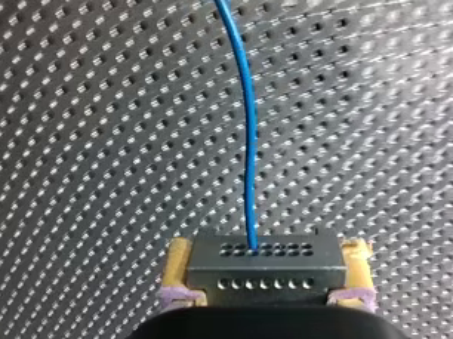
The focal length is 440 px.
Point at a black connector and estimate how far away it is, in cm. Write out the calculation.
Pixel: (265, 265)
Endpoints: (185, 267), (344, 267)
Size in the image = 344 - 185 = 159 px
True size ~ 4.0 cm
Depth = focal length * true size / size in the image = 440 * 4.0 / 159 = 11.1 cm
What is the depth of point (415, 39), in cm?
35.7
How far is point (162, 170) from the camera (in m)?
0.413
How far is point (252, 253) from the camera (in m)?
0.119
